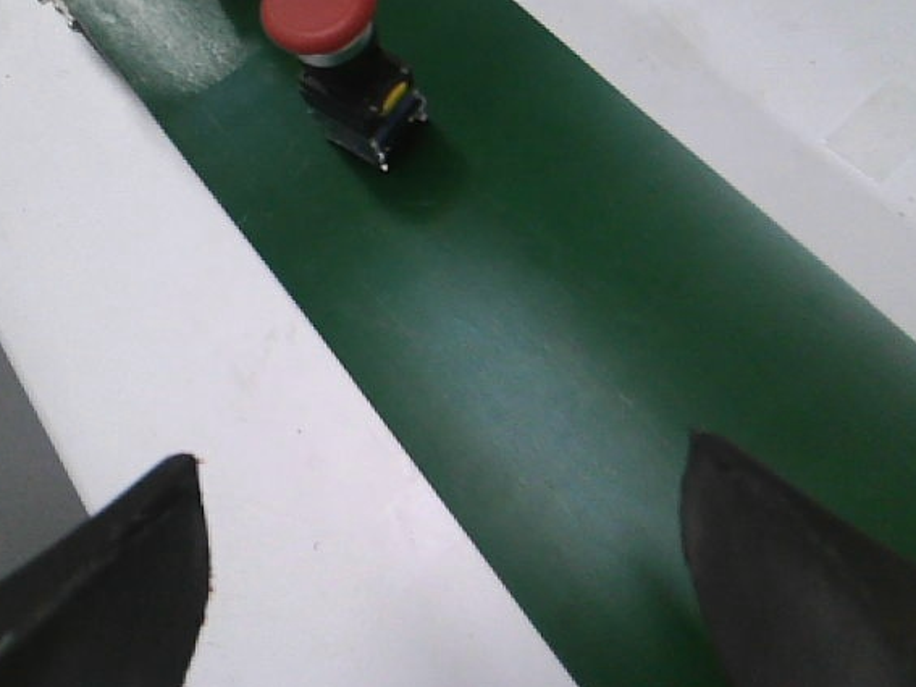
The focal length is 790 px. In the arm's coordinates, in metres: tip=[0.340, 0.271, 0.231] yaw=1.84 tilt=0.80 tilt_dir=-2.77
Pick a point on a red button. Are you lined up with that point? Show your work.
Red button: pixel (330, 42)
Going straight down, the gripper lands at: (507, 586)
Error right in the picture ≈ -0.042 m
Error up in the picture ≈ 0.154 m
Picture right, in the arm's axes = (cos(yaw), sin(yaw)) = (cos(1.84), sin(1.84)) = (-0.266, 0.964)
Picture up, in the arm's axes = (-sin(yaw), cos(yaw)) = (-0.964, -0.266)
Move = error right × picture right + error up × picture up = -0.042 × (-0.266, 0.964) + 0.154 × (-0.964, -0.266) = (-0.137, -0.081) m
Target = tip + move = (0.340, 0.271) + (-0.137, -0.081) = (0.203, 0.190) m
Distance to move = √((-0.137)² + (-0.081)²) = 0.159 m
Lined up (within 0.02 m)? 0.159 ≥ 0.02, so no
